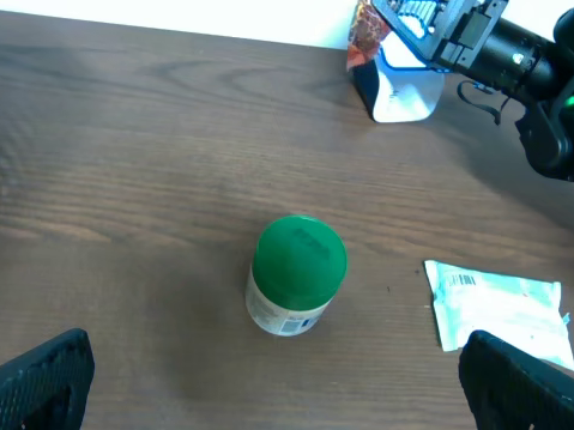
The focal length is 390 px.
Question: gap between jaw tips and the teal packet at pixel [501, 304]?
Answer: 0.314 m

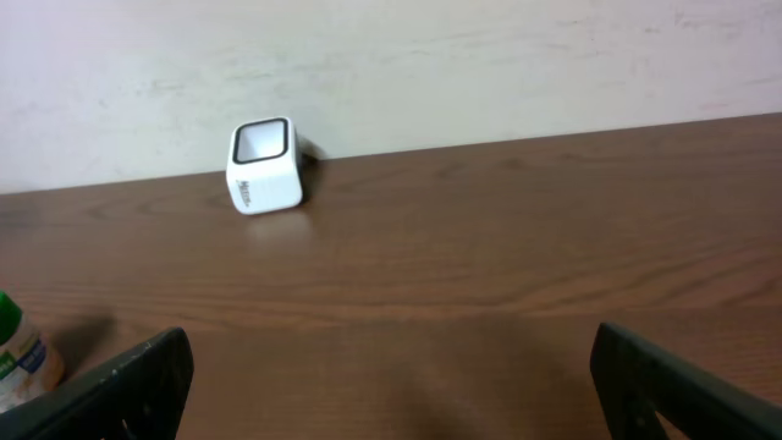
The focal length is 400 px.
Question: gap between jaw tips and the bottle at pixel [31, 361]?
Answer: 0.357 m

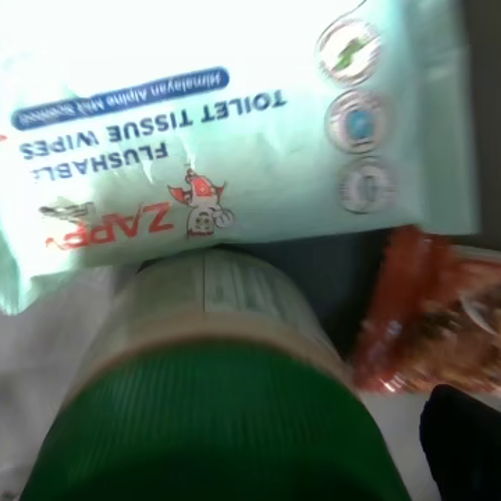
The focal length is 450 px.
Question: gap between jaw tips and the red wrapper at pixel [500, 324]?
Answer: 0.091 m

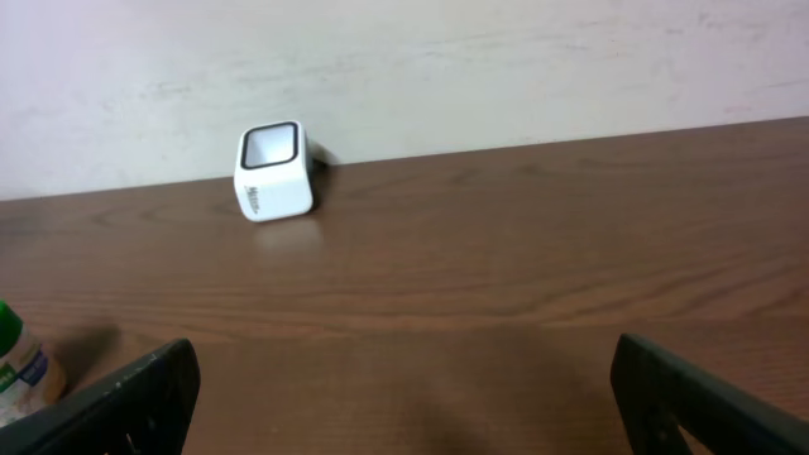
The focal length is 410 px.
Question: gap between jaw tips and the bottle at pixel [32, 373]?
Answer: 0.358 m

